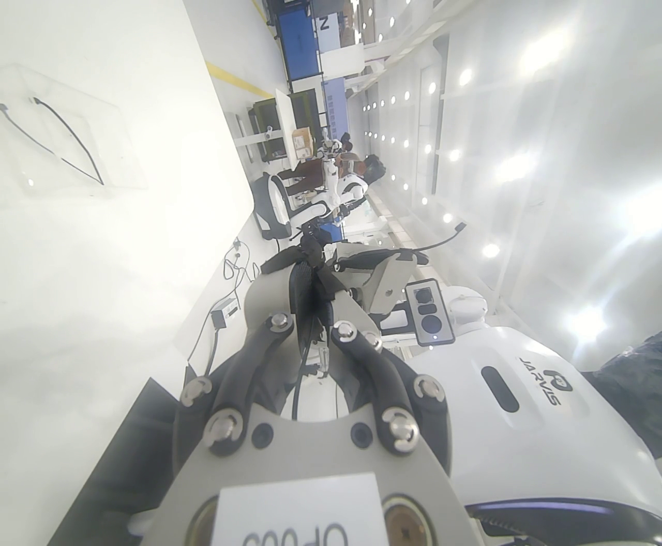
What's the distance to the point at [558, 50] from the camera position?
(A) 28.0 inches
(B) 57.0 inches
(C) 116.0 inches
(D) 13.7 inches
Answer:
C
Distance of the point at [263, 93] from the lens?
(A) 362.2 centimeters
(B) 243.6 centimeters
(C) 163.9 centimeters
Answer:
A
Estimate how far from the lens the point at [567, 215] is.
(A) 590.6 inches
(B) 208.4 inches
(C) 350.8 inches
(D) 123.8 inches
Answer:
D
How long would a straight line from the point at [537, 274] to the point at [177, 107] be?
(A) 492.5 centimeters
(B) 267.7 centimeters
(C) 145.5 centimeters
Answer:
A
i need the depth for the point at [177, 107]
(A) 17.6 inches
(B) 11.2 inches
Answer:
A
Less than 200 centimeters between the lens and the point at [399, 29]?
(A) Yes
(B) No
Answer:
B
